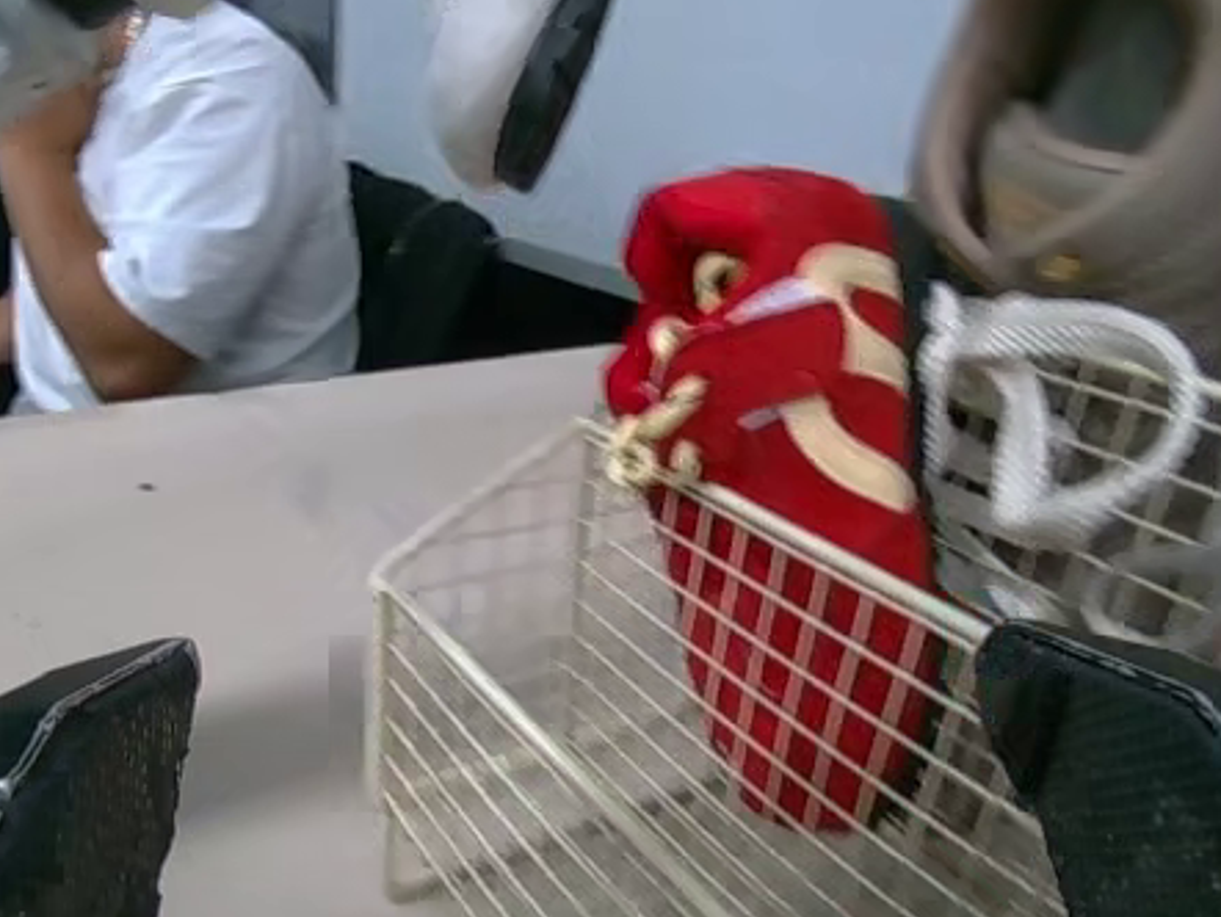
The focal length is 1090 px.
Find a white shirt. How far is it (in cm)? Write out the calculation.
Location: (214, 167)
Endpoints: (102, 229), (346, 171)
Apparent span = √((346 − 102)² + (229 − 171)²) = 251 px
Physical span ≈ 20.5 cm
Depth = focal length × physical span / apparent span = 1090 × 20.5 / 251 = 89.0 cm
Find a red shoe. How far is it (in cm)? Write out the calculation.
Location: (761, 379)
Endpoints: (738, 171), (805, 828)
Apparent span = √((805 − 738)² + (828 − 171)²) = 660 px
Physical span ≈ 15.5 cm
Depth = focal length × physical span / apparent span = 1090 × 15.5 / 660 = 25.6 cm
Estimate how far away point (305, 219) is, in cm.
89.2
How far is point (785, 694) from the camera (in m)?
0.25
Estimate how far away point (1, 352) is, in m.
1.00
